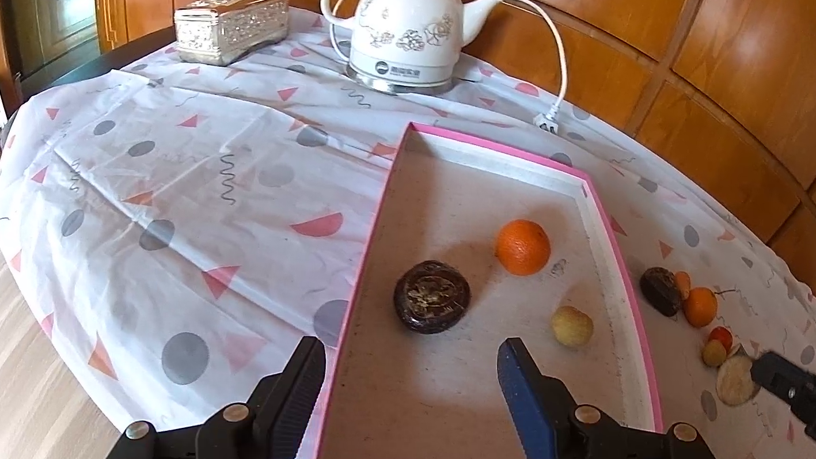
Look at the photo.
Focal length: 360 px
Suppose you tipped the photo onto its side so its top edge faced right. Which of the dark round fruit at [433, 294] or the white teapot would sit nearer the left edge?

The dark round fruit

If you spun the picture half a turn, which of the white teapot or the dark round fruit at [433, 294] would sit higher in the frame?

The dark round fruit

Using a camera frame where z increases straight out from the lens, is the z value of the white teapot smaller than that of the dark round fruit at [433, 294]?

No

